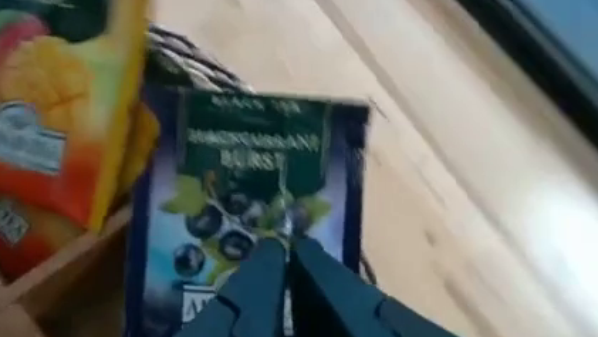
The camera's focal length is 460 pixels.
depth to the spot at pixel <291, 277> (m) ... 0.09
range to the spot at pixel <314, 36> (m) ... 0.26
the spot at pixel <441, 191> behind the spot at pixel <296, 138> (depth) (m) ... 0.10
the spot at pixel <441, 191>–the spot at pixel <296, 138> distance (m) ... 0.12
